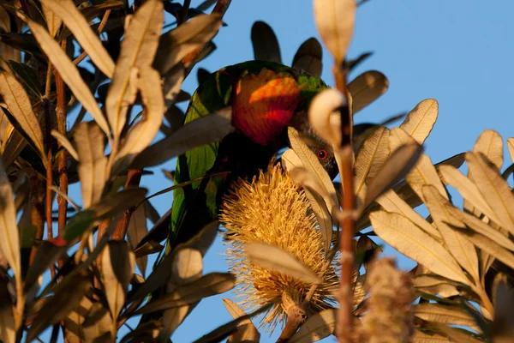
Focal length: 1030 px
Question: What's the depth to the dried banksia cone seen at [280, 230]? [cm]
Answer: About 82.9 cm

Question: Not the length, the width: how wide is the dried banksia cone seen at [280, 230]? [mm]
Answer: About 77 mm

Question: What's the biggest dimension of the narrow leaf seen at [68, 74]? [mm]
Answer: About 91 mm

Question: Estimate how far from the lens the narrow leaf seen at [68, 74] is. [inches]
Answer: About 26.3 in

